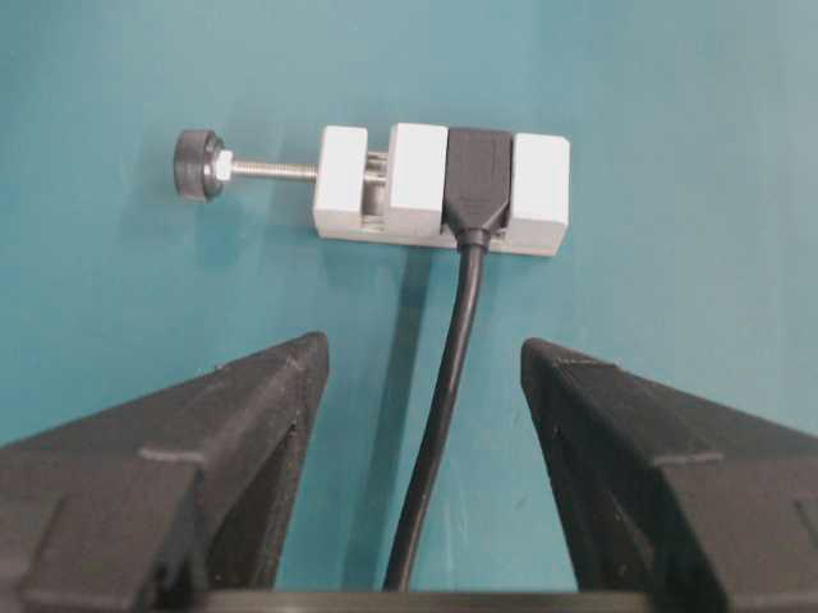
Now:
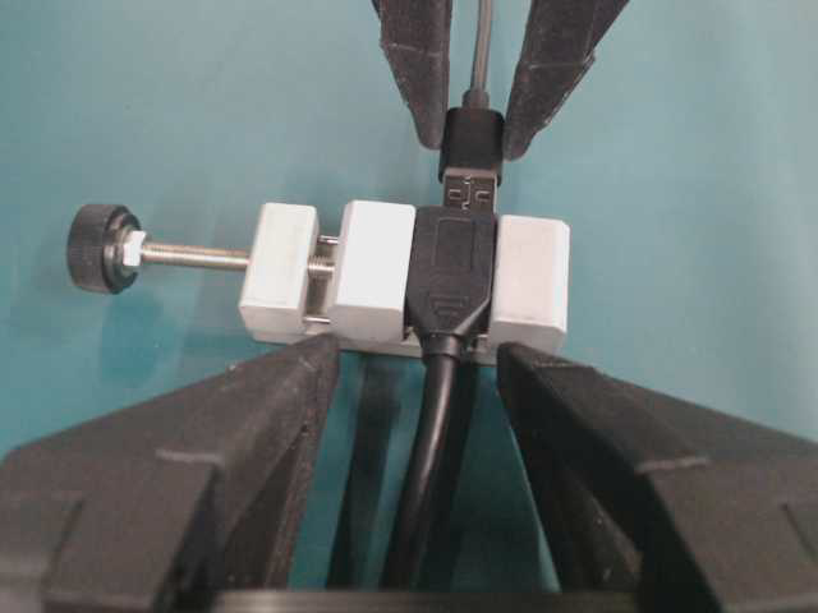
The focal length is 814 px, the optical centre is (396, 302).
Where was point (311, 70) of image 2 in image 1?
out of view
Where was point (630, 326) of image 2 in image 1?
[620, 232]
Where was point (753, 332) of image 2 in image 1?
[718, 239]
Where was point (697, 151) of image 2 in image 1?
[689, 78]
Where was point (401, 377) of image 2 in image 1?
[436, 271]
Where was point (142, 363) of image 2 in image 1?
[232, 256]
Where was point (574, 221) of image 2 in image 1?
[580, 141]
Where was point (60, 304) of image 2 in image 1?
[163, 207]
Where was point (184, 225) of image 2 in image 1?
[258, 140]
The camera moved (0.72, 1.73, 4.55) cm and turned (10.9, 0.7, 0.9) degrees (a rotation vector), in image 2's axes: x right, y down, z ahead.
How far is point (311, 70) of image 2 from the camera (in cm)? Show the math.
Match in image 1: out of view, so can't triangulate
Depth by eye ≈ 22.2 cm
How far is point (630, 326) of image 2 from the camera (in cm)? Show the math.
Match in image 1: (620, 232)
Lens distortion: small
Corrected for the turn = (620, 232) rotated by (-10.9, -0.7, -0.9) degrees = (610, 384)
Parallax in y = 384 − 326 = 58 px
Pixels from centre = 384 − 302 = 82 px
Depth = (focal length × move down − pixels from centre × move ahead) / parallax = (814 × 1.73 − 82 × 4.55) / 58 = (1408.22 − 373.1) / 58 = 1035.12 / 58 = 17.8 cm
